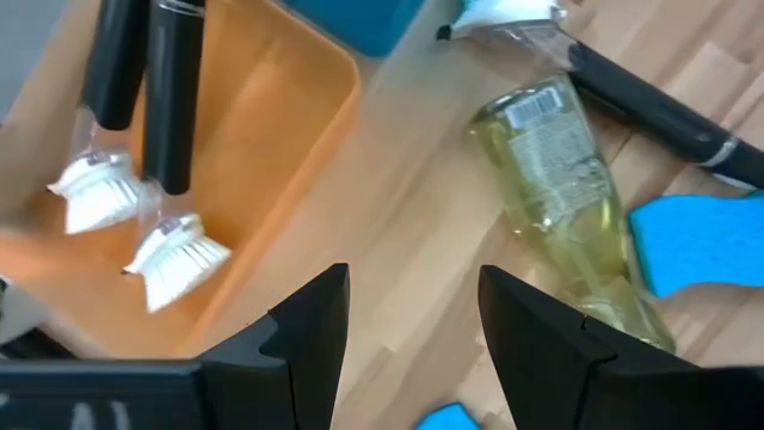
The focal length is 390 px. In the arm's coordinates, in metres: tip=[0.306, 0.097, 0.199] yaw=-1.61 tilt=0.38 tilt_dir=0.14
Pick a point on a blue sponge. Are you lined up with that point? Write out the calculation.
Blue sponge: at (698, 233)
Where the gripper would land: (416, 248)
Gap right in the image ≈ 0.201 m
Gap up in the image ≈ 0.012 m
Image right, in the arm's axes = (cos(yaw), sin(yaw)) = (cos(-1.61), sin(-1.61)) = (-0.039, -0.999)
Image up, in the arm's axes = (-sin(yaw), cos(yaw)) = (0.999, -0.039)
Move = gap right × image right + gap up × image up = 0.201 × (-0.039, -0.999) + 0.012 × (0.999, -0.039) = (0.004, -0.201) m
Goal = tip + move = (0.306, 0.097) + (0.004, -0.201) = (0.310, -0.104) m
Distance to move = √(0.004² + (-0.201)²) = 0.201 m
Lined up (within 0.02 m)? 0.201 ≥ 0.02, so no
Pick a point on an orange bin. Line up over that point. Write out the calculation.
Orange bin: at (279, 91)
Where the gripper would land: (416, 248)
Gap right in the image ≈ -0.106 m
Gap up in the image ≈ 0.124 m
Image right, in the arm's axes = (cos(yaw), sin(yaw)) = (cos(-1.61), sin(-1.61)) = (-0.039, -0.999)
Image up, in the arm's axes = (-sin(yaw), cos(yaw)) = (0.999, -0.039)
Move = gap right × image right + gap up × image up = -0.106 × (-0.039, -0.999) + 0.124 × (0.999, -0.039) = (0.128, 0.101) m
Goal = tip + move = (0.306, 0.097) + (0.128, 0.101) = (0.434, 0.198) m
Distance to move = √(0.128² + 0.101²) = 0.163 m
Lined up to begin with (within 0.02 m)? 0.163 ≥ 0.02, so no
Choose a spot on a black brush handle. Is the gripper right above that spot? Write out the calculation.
Black brush handle: at (176, 35)
Where the gripper would land: (416, 248)
Gap right in the image ≈ -0.142 m
Gap up in the image ≈ 0.132 m
Image right, in the arm's axes = (cos(yaw), sin(yaw)) = (cos(-1.61), sin(-1.61)) = (-0.039, -0.999)
Image up, in the arm's axes = (-sin(yaw), cos(yaw)) = (0.999, -0.039)
Move = gap right × image right + gap up × image up = -0.142 × (-0.039, -0.999) + 0.132 × (0.999, -0.039) = (0.137, 0.137) m
Goal = tip + move = (0.306, 0.097) + (0.137, 0.137) = (0.443, 0.234) m
Distance to move = √(0.137² + 0.137²) = 0.194 m
Lined up (within 0.02 m)? 0.194 ≥ 0.02, so no
